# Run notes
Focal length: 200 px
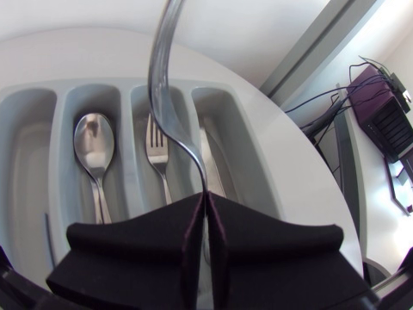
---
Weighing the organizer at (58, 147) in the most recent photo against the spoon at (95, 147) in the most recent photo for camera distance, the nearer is the organizer.
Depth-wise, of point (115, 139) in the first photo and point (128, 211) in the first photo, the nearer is point (128, 211) in the first photo.
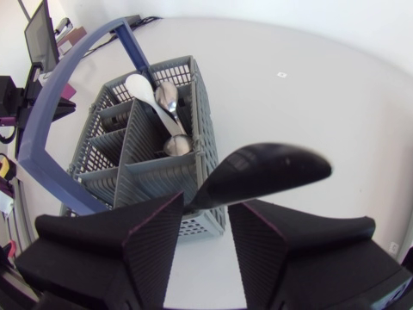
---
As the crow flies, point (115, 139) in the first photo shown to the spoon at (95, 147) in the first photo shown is 0.026 meters.
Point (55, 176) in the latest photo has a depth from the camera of 0.081 meters.
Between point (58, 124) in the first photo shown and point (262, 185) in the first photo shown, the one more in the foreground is point (58, 124) in the first photo shown.
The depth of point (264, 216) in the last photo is 0.063 meters.
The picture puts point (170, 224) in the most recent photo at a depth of 0.083 meters.
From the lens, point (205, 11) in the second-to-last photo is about 0.372 meters away.
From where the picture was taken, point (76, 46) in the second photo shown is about 0.110 meters away.
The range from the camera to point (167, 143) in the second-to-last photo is 0.212 meters.
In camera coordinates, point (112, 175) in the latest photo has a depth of 0.180 meters.
